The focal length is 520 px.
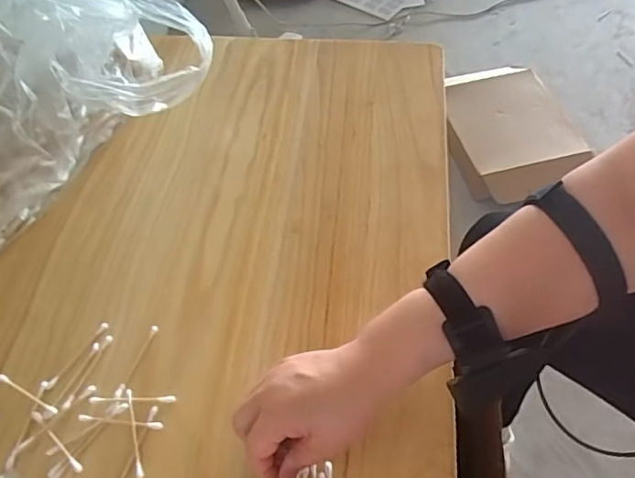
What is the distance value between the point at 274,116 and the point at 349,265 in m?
0.242

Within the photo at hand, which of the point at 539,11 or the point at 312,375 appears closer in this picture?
the point at 312,375

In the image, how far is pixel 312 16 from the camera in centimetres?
156.5

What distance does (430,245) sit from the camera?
20.79 inches

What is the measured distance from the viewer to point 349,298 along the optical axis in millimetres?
508

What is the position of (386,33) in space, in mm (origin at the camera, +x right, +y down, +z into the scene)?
(206, -615, 1553)

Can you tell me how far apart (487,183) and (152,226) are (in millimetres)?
797

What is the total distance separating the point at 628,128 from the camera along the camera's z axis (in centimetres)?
129.1

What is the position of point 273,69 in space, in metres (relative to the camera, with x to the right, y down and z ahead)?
(-0.060, -0.232, 0.708)

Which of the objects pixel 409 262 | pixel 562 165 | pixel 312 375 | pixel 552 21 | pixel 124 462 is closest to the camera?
pixel 312 375

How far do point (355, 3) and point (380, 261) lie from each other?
1.359 m

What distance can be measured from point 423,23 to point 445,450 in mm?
1425

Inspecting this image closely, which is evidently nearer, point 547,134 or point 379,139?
point 379,139

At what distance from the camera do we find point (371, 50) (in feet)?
2.367

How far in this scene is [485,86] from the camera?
128.1 centimetres

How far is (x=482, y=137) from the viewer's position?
3.812 ft

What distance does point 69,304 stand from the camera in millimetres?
517

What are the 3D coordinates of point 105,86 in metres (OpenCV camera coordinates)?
(-0.227, -0.163, 0.552)

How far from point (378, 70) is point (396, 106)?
78 mm

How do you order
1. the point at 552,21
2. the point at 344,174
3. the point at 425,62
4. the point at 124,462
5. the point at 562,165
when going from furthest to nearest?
the point at 552,21
the point at 562,165
the point at 425,62
the point at 344,174
the point at 124,462

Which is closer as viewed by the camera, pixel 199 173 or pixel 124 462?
pixel 124 462

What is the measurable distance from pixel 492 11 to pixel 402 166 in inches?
49.24

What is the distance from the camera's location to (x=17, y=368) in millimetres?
477
